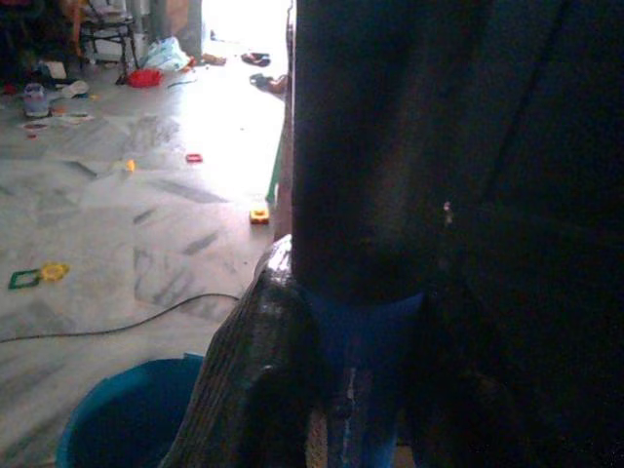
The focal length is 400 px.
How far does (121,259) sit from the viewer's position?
950 mm

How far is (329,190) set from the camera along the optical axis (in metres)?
0.058

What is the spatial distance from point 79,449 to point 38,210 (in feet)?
2.715

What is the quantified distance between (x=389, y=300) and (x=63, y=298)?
38.28 inches

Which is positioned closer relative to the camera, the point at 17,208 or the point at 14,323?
the point at 14,323

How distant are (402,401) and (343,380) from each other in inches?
0.50

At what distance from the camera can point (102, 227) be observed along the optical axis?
40.56 inches

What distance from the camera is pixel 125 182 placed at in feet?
3.960

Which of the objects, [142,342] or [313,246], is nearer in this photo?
[313,246]

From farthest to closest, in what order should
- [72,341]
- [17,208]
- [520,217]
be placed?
[17,208]
[72,341]
[520,217]

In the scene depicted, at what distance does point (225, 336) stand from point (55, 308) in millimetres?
946

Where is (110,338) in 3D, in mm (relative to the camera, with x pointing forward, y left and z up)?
(782, 404, -216)

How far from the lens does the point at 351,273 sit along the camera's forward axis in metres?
0.061

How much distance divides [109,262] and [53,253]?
0.140 meters

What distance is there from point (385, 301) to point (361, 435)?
0.031 m

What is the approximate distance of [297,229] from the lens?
6.5 centimetres

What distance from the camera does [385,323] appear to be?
6.5 centimetres

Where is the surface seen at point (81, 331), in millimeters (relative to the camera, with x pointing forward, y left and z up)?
(791, 468, -203)

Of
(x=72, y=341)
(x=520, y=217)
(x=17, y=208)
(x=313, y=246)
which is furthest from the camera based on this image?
(x=17, y=208)

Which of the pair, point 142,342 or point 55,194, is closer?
point 142,342

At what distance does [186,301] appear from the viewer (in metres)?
0.871

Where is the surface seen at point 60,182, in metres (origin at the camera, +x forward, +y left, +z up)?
(1.167, 0.752, 0.141)

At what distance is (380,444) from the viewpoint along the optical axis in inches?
3.06
